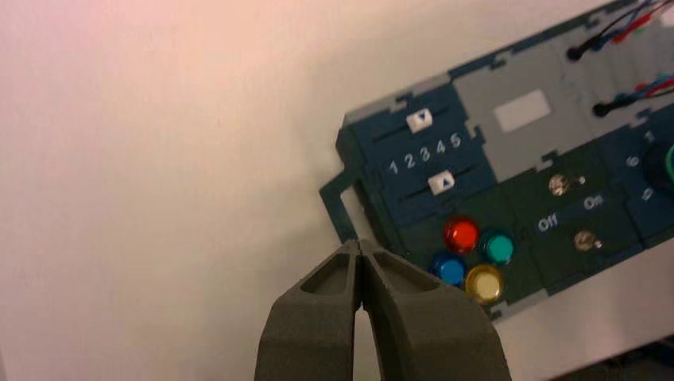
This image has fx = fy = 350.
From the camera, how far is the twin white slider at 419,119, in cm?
about 28.4 cm
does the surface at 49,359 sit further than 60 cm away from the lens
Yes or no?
no
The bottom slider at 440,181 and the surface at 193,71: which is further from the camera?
the surface at 193,71
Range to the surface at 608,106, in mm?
about 303 mm
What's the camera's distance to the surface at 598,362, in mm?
about 391 mm
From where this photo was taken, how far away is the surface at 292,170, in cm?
about 37.8 cm
